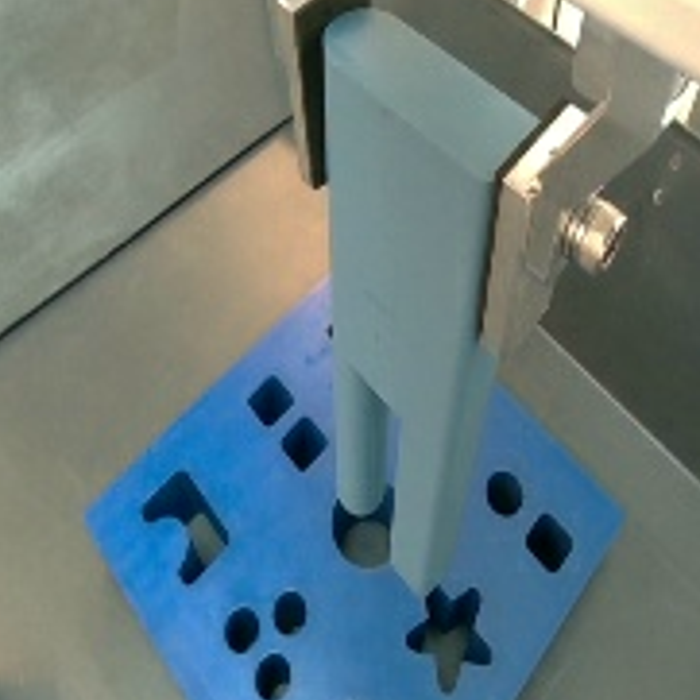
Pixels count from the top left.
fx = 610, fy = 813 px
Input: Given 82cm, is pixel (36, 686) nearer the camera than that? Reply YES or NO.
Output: YES
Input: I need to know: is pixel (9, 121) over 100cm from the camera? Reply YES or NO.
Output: NO
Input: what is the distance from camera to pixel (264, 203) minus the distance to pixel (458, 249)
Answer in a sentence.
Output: I'd say 40.8cm.
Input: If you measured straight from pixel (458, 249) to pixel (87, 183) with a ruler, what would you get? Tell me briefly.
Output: Roughly 45.1cm in a straight line.
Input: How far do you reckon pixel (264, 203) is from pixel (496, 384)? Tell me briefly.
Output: Approximately 25.0cm.
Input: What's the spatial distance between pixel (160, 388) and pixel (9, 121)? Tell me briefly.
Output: Around 19.4cm, point to point.
